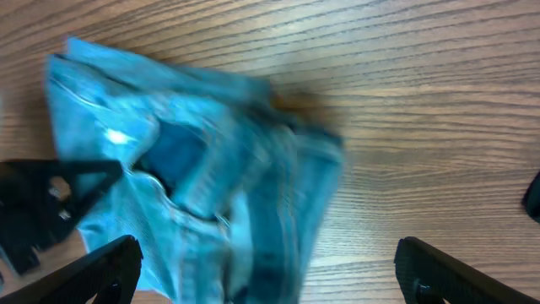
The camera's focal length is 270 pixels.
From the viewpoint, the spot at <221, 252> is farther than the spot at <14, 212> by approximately 7 cm.
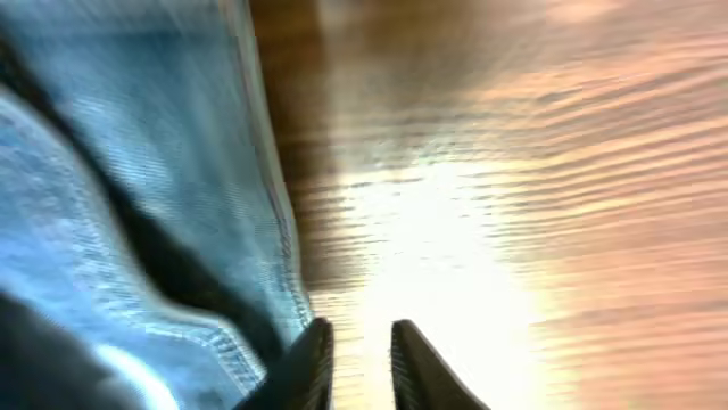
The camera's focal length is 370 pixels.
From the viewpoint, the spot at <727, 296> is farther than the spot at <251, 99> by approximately 3 cm.
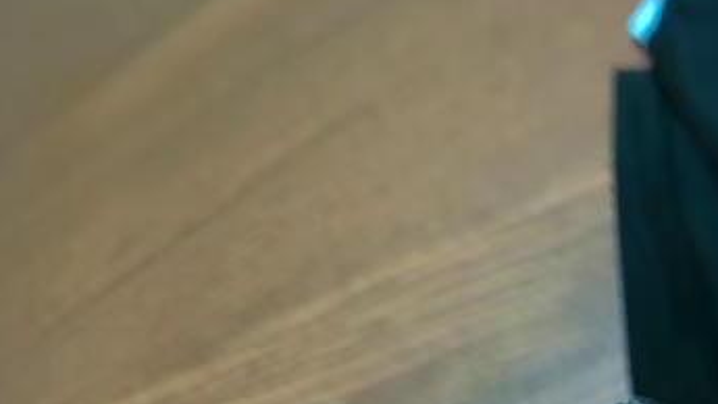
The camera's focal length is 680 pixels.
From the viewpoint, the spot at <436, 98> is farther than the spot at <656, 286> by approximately 12 cm.
